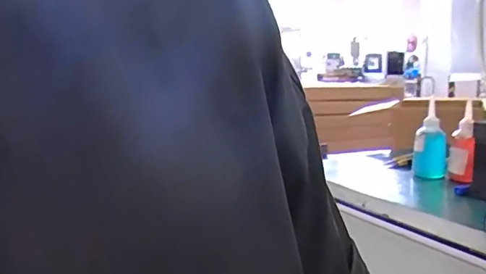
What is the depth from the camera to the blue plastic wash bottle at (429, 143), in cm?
100.5
